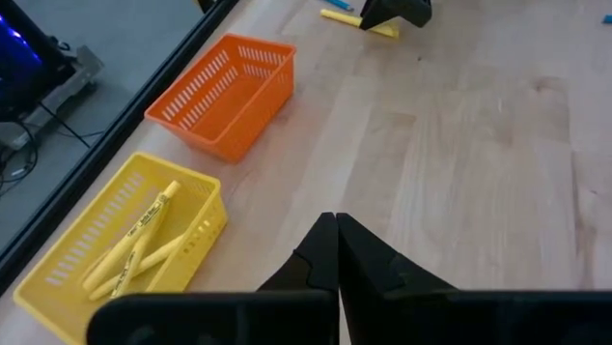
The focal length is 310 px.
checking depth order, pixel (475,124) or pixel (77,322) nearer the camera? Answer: pixel (77,322)
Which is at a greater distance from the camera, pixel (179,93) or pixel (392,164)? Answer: pixel (179,93)
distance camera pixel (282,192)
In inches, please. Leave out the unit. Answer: 12.5
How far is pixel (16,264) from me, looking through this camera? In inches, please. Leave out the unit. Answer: 12.8
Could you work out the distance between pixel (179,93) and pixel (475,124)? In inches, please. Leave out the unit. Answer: 12.9
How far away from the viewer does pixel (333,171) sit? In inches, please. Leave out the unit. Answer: 12.6
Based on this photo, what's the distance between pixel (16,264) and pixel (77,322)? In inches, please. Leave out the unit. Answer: 5.9
